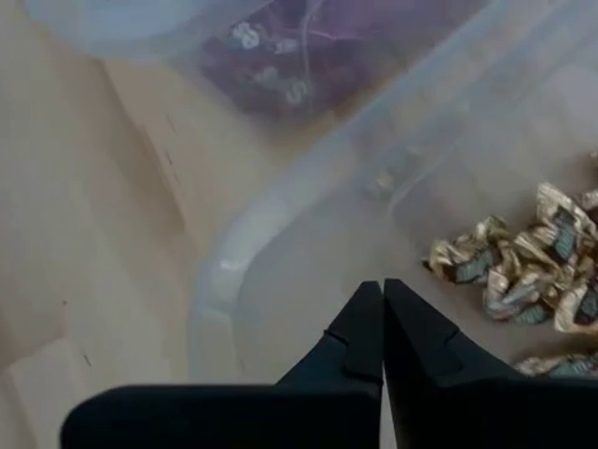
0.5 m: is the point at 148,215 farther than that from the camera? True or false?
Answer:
False.
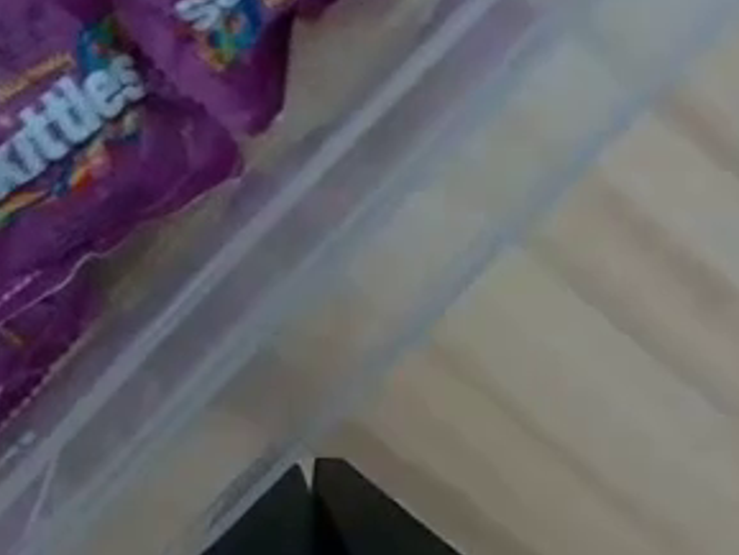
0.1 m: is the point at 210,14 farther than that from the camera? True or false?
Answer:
True.
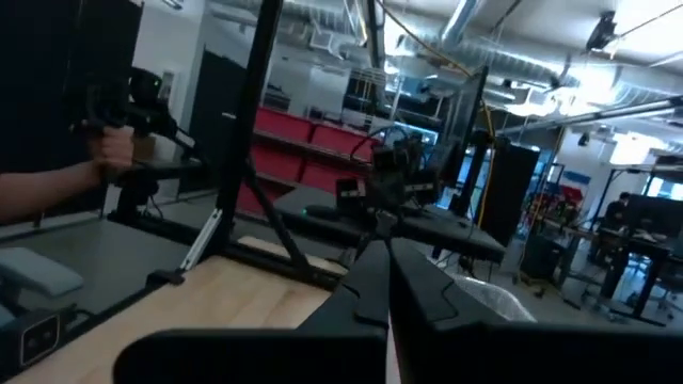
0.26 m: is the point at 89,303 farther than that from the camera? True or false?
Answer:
True.
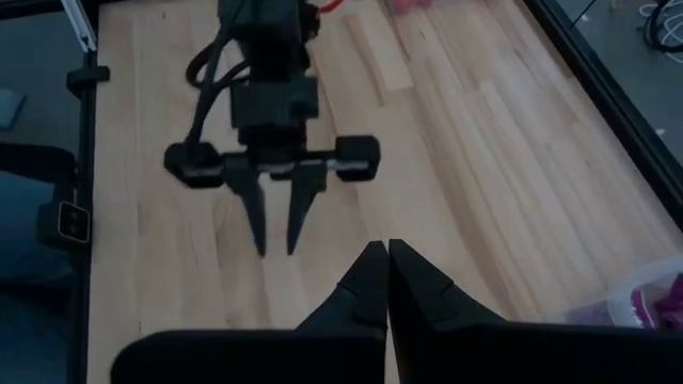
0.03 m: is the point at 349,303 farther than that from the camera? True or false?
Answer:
True.
